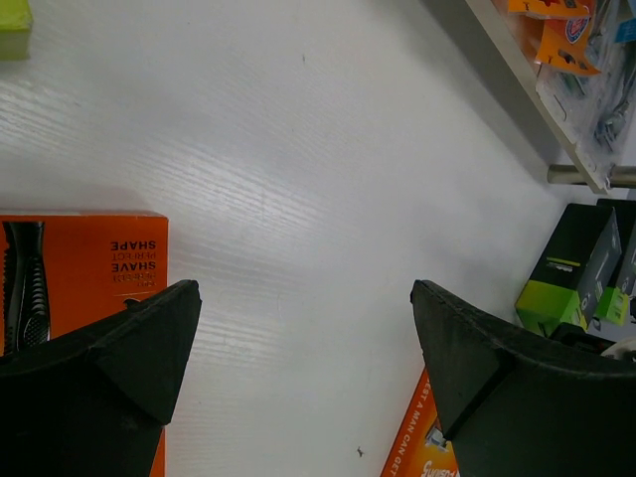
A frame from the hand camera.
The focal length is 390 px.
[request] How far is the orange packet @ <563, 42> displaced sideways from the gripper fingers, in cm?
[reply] right: 18 cm
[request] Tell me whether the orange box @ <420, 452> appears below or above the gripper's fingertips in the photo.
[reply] below
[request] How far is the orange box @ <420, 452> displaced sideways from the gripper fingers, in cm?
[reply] right: 10 cm
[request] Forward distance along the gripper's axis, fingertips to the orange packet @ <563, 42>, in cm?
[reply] 21 cm
